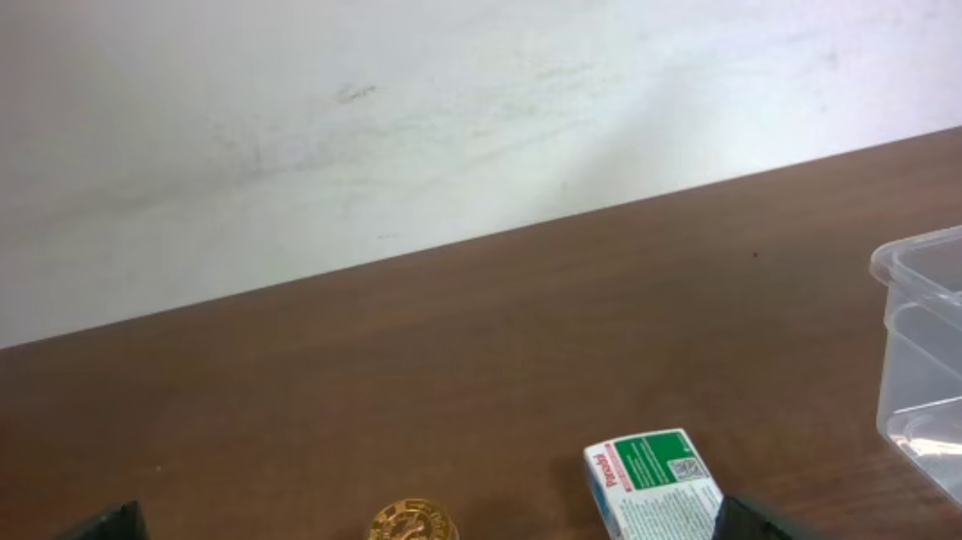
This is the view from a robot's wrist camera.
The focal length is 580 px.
The arm's lateral step to align the jaws with the container @ 941,269 is 8.9 inches right.
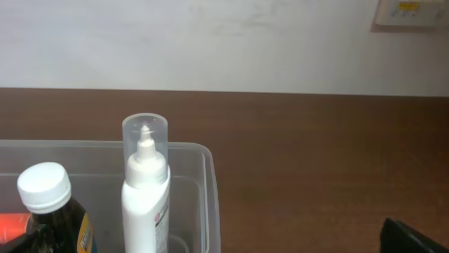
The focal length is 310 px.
The arm's lateral step to align the jaws with the dark bottle is 4.0 inches left.
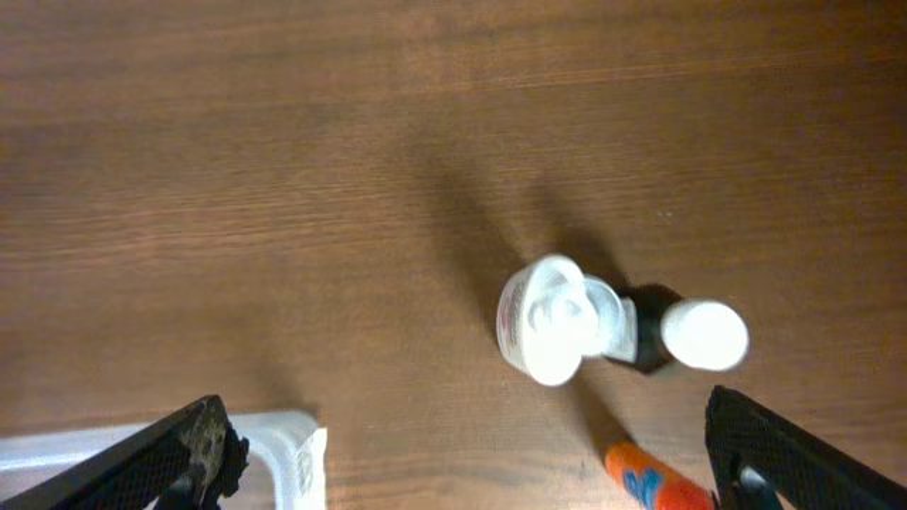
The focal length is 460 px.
The arm's lateral step to align the jaws with the white cap @ 703,327 is 4.5 inches right.
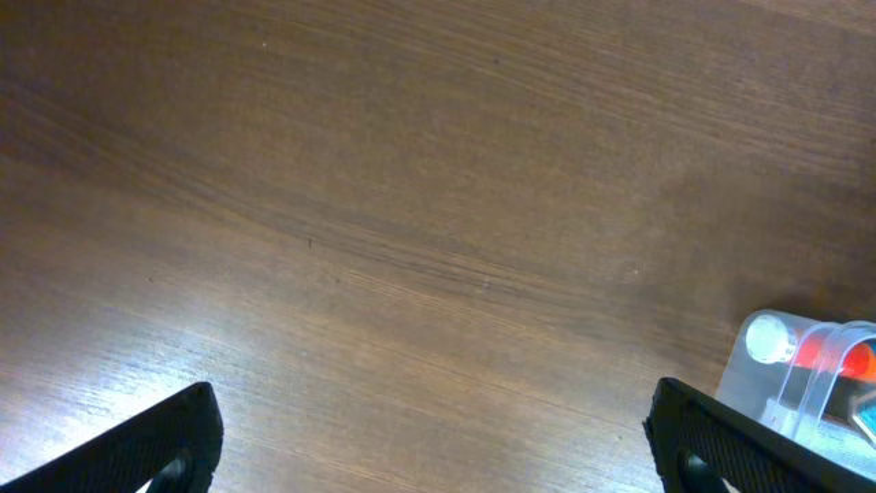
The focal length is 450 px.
The arm's lateral step to align the jaws with the white cap is 9.3 inches right.
